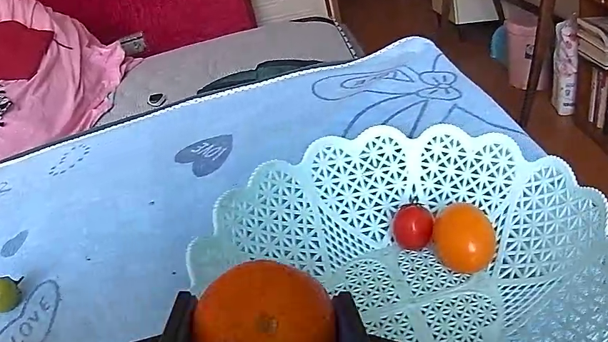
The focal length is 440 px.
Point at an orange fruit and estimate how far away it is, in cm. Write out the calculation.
Pixel: (263, 331)
Edges: (192, 332), (335, 332)
Apparent size = 335 - 192 = 143 px
Physical size: about 3.5 cm
Distance from the camera = focal length * physical size / apparent size = 440 * 3.5 / 143 = 10.8 cm
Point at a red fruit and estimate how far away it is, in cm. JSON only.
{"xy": [410, 221], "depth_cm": 24.7}
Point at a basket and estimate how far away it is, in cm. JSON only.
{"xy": [521, 331], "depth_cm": 18.4}
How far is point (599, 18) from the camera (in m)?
1.151
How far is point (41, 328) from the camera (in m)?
0.290
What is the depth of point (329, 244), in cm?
26.9
